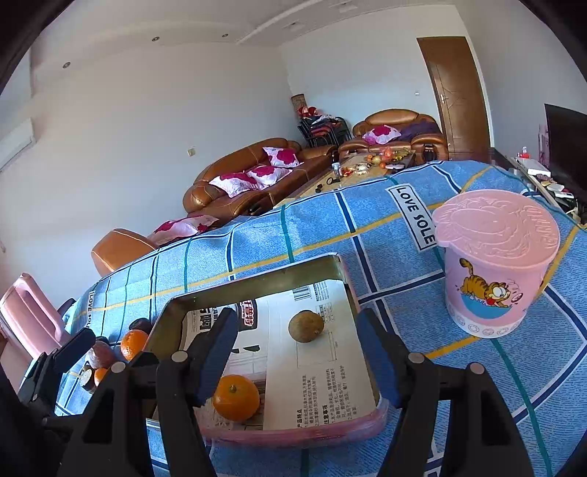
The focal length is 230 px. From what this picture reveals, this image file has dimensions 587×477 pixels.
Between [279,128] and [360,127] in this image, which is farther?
[279,128]

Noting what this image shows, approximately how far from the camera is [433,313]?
0.165m

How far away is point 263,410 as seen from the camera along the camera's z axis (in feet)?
0.458

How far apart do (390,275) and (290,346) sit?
0.121 meters

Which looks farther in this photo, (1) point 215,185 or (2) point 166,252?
(1) point 215,185

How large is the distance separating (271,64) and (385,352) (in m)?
4.711

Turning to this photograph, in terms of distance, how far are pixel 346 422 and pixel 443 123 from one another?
13.737 feet

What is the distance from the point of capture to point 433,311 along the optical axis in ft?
0.547

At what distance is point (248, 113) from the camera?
9.614 ft

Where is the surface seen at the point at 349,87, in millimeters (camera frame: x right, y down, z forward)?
(928, -2886, 3089)

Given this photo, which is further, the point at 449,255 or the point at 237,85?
the point at 237,85

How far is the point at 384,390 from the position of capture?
0.221 ft

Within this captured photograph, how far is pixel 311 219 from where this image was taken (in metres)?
0.273

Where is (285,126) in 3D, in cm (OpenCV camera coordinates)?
(-17.7, -223.5, 353.7)

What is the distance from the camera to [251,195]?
79.62 inches

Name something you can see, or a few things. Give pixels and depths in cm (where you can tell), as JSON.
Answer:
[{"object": "pink lidded cup", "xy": [493, 260]}, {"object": "brown kiwi-like fruit", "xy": [306, 326], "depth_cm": 17.6}, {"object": "metal tray", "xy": [256, 282], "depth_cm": 22.6}]

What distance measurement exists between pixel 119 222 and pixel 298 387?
2458 mm

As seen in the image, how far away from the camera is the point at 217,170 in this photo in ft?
7.918
